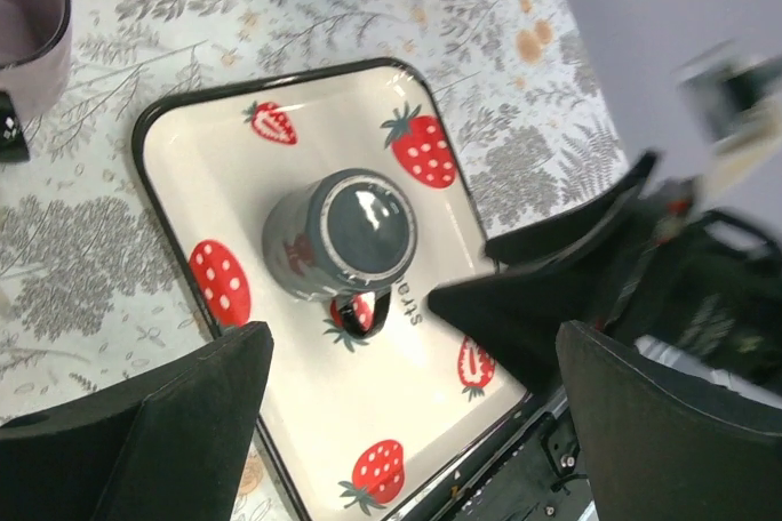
1. If this photo were cut into a left photo and a right photo, which one, right or left, would the purple mug mostly be missing from?
Right.
2. Assuming grippers parked at each side edge of the image and the closer one picks things up, will the left gripper pick up the purple mug?
Yes.
